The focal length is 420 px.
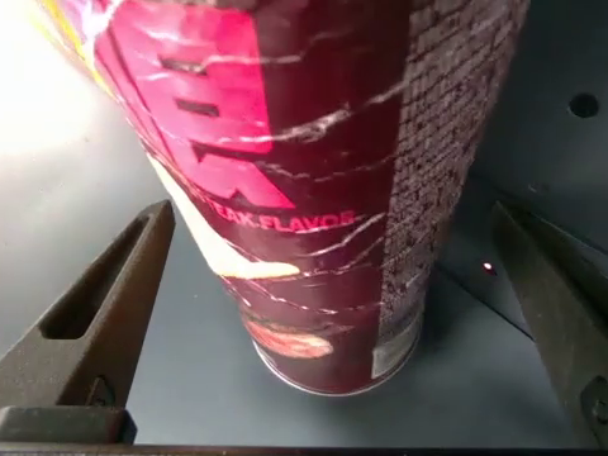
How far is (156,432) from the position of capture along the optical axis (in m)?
0.159

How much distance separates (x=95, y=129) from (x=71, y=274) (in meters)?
0.111

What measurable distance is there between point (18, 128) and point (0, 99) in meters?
0.043

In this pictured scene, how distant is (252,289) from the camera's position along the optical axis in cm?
9.5

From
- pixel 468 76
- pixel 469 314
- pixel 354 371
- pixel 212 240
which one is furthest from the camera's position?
pixel 469 314

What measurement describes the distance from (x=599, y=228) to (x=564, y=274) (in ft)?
0.096

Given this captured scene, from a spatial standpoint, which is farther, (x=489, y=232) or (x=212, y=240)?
(x=489, y=232)

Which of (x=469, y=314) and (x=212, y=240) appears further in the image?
(x=469, y=314)

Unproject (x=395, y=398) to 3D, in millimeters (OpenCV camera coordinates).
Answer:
(35, 65, 157)

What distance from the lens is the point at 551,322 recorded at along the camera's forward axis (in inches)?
3.65

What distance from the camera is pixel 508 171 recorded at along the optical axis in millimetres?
118

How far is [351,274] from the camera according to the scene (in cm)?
8.7

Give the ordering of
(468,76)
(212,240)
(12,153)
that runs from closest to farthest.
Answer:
(468,76), (212,240), (12,153)

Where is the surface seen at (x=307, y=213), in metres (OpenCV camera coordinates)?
(0.001, -0.002, 0.068)

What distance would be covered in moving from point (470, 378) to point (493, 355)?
13 millimetres

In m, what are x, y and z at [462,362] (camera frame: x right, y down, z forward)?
(0.062, 0.053, 0.162)

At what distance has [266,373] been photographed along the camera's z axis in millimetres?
168

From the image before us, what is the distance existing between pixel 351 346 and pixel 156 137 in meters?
0.082

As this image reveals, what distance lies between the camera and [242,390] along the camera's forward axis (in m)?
0.165

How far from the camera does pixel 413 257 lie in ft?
0.309

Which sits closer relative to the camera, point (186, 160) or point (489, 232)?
point (186, 160)

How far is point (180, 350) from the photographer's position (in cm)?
17.7

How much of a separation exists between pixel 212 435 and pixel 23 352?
104mm
